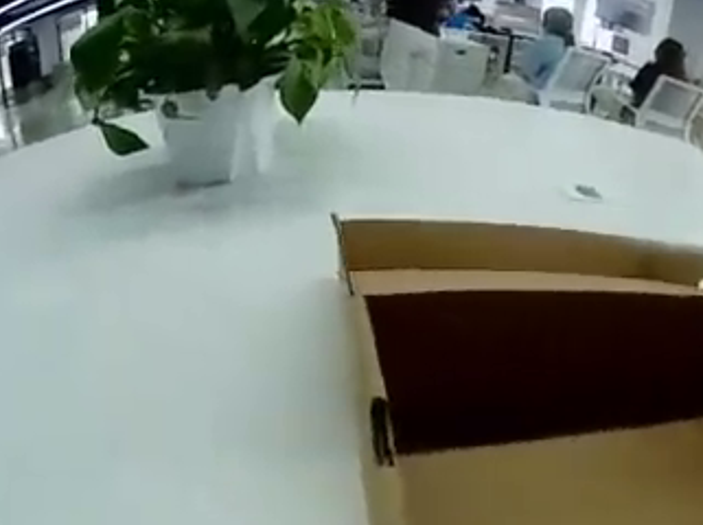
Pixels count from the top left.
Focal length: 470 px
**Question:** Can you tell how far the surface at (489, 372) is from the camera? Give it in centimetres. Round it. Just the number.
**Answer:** 23

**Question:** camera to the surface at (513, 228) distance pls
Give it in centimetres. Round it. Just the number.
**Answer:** 37

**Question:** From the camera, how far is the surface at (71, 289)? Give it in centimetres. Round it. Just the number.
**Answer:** 39

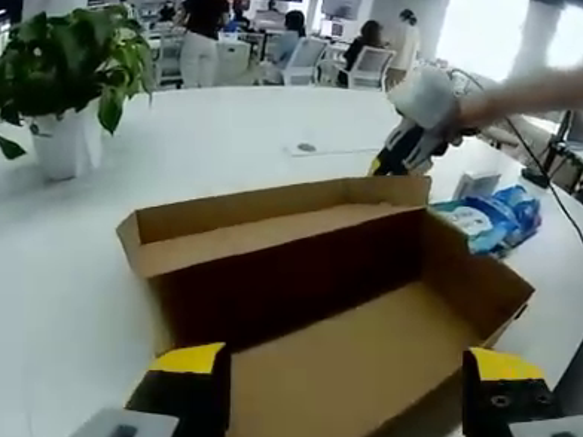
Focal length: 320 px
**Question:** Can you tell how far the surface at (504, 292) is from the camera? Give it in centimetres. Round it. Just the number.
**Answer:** 24

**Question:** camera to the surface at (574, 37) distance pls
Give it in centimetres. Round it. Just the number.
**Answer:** 235

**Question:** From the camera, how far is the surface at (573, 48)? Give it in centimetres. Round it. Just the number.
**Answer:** 243

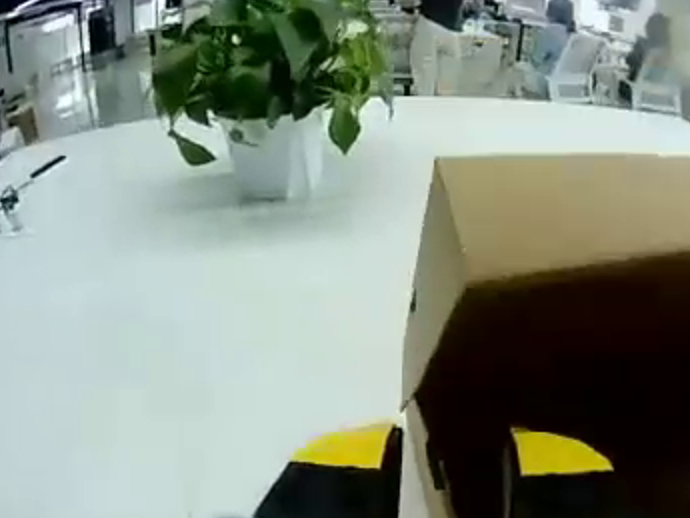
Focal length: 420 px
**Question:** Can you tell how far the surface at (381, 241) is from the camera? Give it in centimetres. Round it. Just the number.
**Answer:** 51

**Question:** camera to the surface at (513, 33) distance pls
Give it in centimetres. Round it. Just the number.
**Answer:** 296

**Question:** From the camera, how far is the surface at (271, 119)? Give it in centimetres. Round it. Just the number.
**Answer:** 50

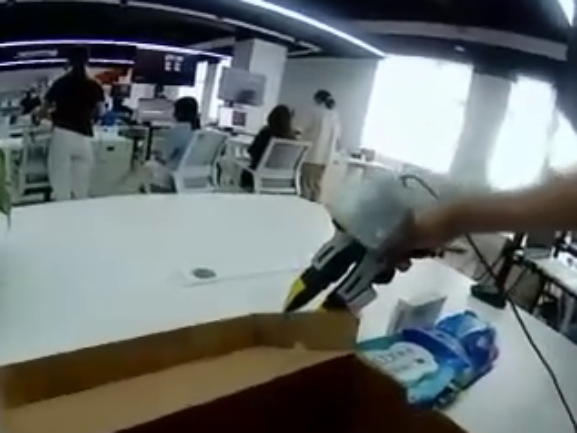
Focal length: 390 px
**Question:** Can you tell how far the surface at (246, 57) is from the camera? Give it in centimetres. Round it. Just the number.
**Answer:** 579

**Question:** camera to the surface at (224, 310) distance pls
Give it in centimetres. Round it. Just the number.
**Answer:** 53

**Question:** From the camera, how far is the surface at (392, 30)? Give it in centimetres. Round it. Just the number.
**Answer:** 440

